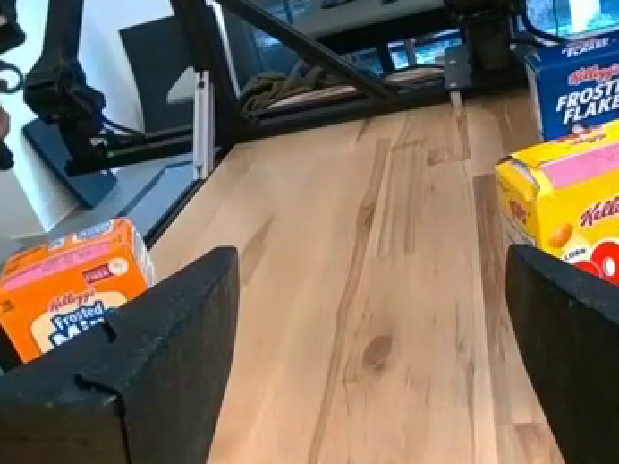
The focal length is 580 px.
- The orange box at 68,278 sits on which side of the fingers, left or right? Use a full sentence.
- Compared with the jaws, the orange box at 68,278 is off to the left.
- Tell me the distance from the viewpoint to the blue box at 593,76. Answer in cm. Use a full sentence.
- In this image, the depth of the blue box at 593,76 is roughly 37.4 centimeters.
- Compute the distance along the gripper's forward axis from the finger tips to the orange box at 68,278. Answer in cm. Use a full sentence.
- Moving straight along its axis, the tool tip reaches the level of the orange box at 68,278 after 16.0 centimeters.
